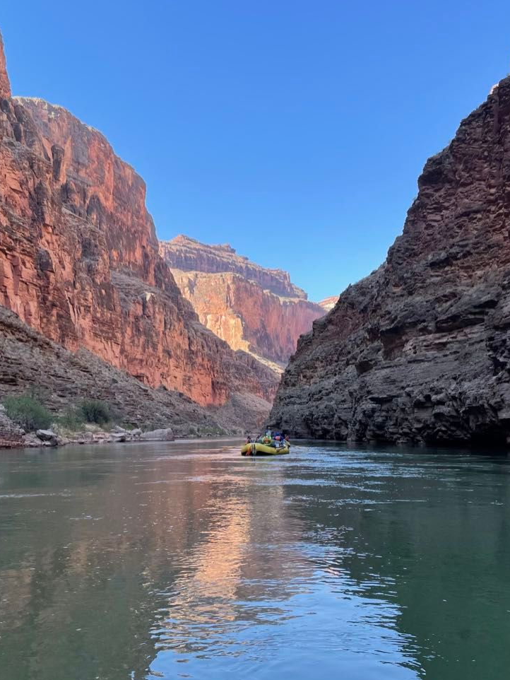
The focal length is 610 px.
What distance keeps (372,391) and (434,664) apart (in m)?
32.0

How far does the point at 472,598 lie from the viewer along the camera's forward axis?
4825 millimetres

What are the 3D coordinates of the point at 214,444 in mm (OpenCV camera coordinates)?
(-3324, 8549, 49581)

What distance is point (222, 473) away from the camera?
1814 cm

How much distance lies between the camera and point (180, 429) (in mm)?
74344

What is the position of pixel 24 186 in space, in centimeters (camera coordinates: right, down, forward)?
(-2862, -1891, 7621)

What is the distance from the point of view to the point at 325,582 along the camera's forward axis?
5357 mm

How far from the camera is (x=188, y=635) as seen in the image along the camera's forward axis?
392cm

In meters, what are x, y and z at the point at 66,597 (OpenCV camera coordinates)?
(-1.52, 2.07, 4.82)

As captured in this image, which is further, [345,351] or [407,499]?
[345,351]

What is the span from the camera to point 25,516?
361 inches

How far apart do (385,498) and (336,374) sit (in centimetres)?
4516

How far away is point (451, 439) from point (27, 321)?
156 ft

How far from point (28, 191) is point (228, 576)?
79748mm

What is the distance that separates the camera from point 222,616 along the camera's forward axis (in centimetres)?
434

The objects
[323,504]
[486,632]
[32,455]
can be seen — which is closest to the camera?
[486,632]

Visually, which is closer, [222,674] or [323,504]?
[222,674]

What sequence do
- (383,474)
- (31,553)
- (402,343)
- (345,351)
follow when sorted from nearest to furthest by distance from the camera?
1. (31,553)
2. (383,474)
3. (402,343)
4. (345,351)

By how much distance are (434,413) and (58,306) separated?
170 ft

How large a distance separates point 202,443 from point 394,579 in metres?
46.0

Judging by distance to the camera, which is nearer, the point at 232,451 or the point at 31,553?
the point at 31,553

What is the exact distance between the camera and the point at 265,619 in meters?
4.29

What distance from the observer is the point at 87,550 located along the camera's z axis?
6.58 m
